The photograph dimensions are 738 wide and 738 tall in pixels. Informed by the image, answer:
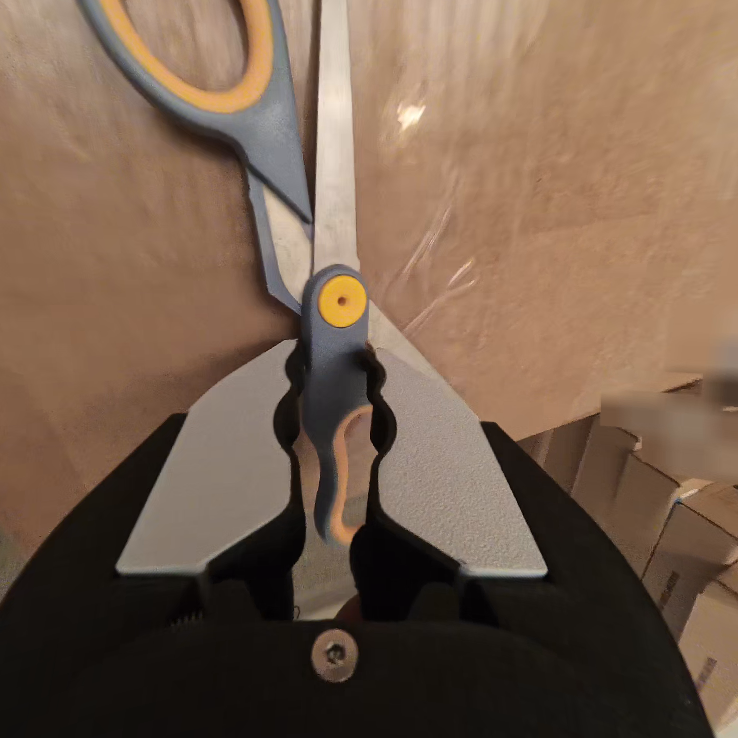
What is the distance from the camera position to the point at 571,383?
23.3 centimetres

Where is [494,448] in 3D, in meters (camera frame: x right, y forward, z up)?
(0.027, 0.087, -0.017)

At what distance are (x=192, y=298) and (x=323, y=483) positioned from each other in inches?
3.20

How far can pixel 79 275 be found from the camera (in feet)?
0.375

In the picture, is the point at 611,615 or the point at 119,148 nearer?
the point at 611,615

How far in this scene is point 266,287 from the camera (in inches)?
4.91

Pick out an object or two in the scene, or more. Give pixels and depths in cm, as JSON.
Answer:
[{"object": "taped cardboard box", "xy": [559, 164], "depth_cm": 15.8}, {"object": "scissors", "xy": [334, 225], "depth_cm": 12.5}]

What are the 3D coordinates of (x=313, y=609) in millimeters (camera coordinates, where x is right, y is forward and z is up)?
(-123, 837, -521)

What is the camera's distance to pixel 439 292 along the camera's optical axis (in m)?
0.164

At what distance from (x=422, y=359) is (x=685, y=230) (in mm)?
150

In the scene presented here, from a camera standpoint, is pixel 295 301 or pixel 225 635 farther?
pixel 295 301

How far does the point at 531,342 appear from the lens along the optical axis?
201 millimetres

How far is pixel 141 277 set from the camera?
12.0cm

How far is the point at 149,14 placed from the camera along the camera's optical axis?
96 mm

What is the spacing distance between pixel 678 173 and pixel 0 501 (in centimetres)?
30.6

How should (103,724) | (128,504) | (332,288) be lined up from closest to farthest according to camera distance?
(103,724) < (128,504) < (332,288)

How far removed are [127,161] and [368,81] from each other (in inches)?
2.87

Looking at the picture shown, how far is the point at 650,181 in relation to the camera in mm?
181
